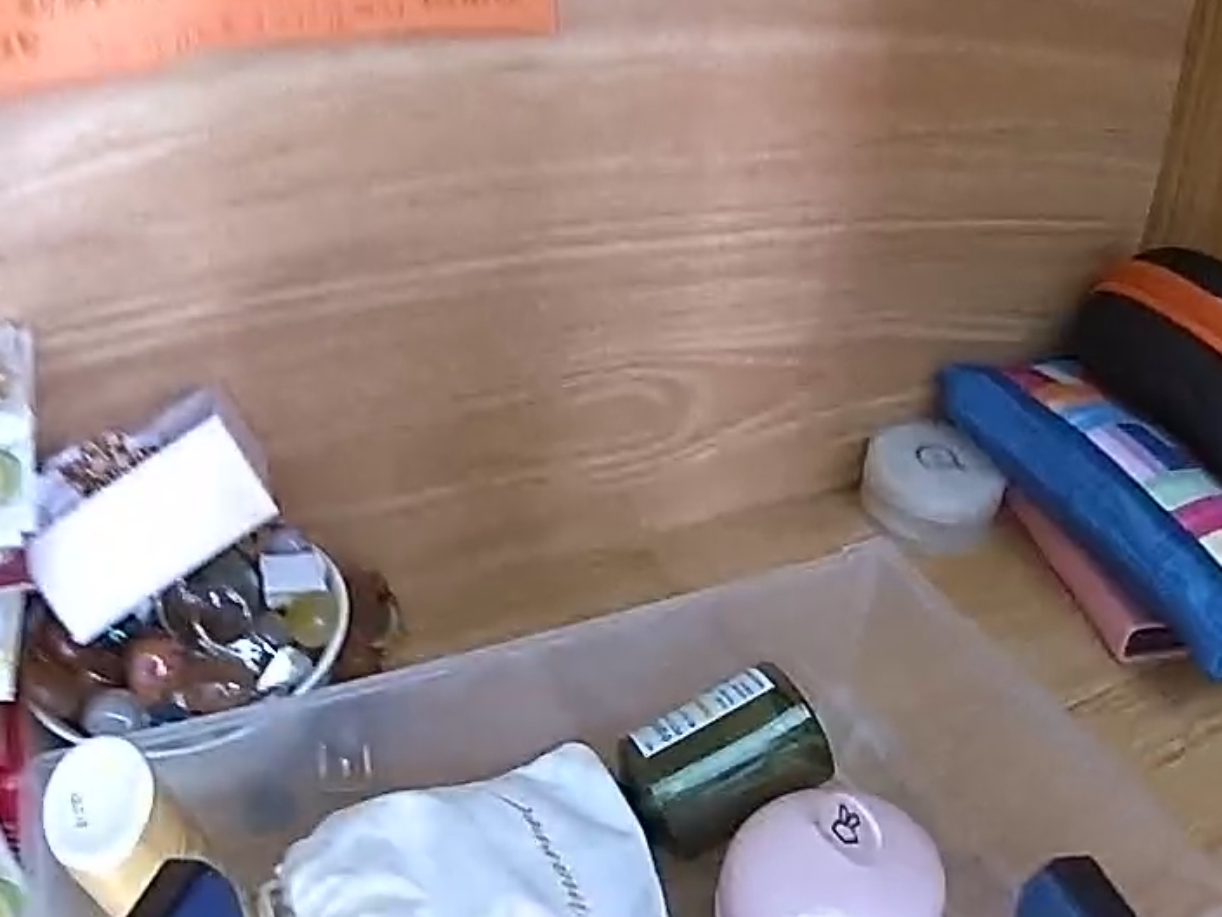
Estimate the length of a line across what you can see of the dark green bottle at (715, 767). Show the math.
True size ≈ 5.8 cm
Edge pixels: (635, 812), (815, 711)
Size in pixels = √((815 − 635)² + (812 − 711)²) = 206 px
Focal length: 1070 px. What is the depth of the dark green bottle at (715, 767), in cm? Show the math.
Distance = focal length × true size ÷ size in pixels = 1070 × 5.8 ÷ 206 = 30.1 cm
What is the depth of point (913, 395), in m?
0.48
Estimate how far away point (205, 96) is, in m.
0.28
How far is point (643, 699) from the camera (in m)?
0.31
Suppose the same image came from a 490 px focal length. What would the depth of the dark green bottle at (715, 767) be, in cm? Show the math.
Distance = focal length × true size ÷ size in pixels = 490 × 5.8 ÷ 206 = 13.8 cm
